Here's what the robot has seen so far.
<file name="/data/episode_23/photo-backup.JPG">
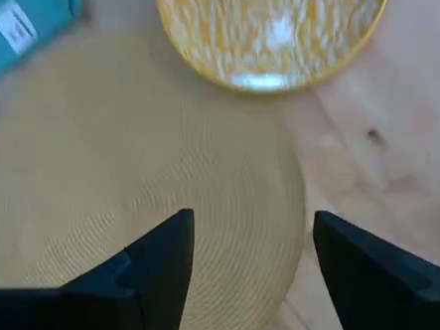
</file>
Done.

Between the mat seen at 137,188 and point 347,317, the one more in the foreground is point 347,317.
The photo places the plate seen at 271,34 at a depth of 31.8 cm.
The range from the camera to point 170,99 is 33.7 cm.
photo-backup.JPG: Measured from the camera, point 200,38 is 32.9 cm away.
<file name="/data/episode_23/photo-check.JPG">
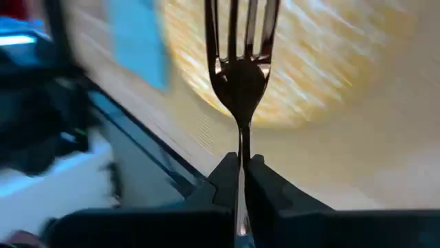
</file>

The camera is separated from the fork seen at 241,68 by 9.1 cm.
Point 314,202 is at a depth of 6.2 cm.
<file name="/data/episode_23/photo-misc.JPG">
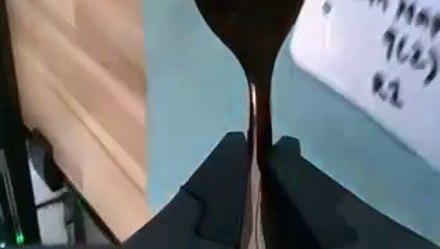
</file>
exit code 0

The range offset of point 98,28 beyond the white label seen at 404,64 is 12.1 cm.
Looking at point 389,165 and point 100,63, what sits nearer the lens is point 389,165.
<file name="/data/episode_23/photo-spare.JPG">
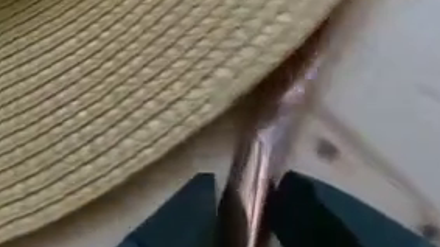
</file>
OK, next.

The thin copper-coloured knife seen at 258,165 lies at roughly 9.3 cm from the camera.
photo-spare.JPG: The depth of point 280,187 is 9.1 cm.
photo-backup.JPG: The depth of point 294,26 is 31.4 cm.
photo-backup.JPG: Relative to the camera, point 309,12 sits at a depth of 31.2 cm.
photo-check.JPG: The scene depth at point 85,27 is 41.1 cm.
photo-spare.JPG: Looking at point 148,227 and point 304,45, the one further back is point 304,45.
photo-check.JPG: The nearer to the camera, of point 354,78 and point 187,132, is point 354,78.
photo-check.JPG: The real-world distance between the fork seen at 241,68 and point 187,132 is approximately 25.8 cm.
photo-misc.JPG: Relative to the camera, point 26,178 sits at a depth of 44.0 cm.
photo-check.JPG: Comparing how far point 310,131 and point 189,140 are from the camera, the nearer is point 310,131.
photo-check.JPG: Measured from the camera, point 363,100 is 17.4 cm away.
